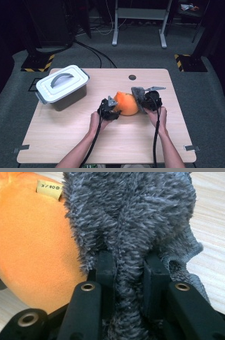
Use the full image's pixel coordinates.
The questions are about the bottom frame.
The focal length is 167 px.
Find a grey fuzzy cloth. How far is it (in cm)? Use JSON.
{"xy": [129, 215], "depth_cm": 8.6}
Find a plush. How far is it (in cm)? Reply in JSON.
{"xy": [21, 246], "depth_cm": 12.9}
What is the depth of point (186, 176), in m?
0.085
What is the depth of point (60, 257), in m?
0.110
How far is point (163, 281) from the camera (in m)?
0.074
